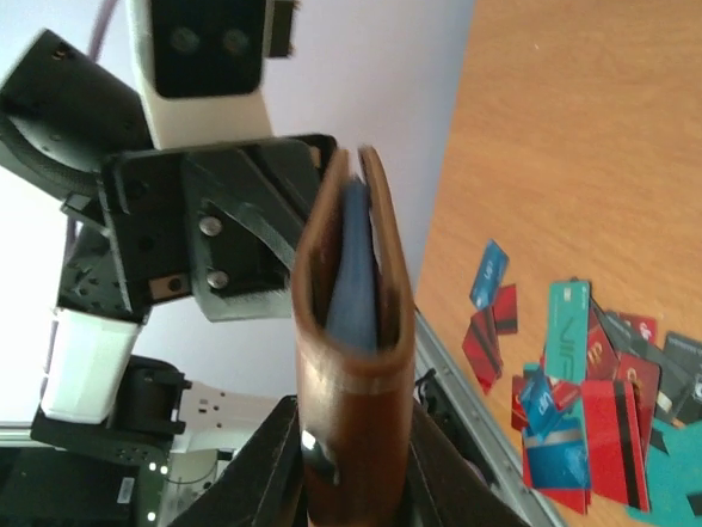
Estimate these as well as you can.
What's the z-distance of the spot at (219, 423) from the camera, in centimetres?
49.8 cm.

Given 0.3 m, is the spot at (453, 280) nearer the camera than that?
No.

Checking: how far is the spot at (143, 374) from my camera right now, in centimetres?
48.5 cm.

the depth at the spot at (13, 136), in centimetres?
21.9 cm.

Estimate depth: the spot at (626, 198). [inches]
14.2 in.

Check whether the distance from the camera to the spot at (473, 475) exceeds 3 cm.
Yes.

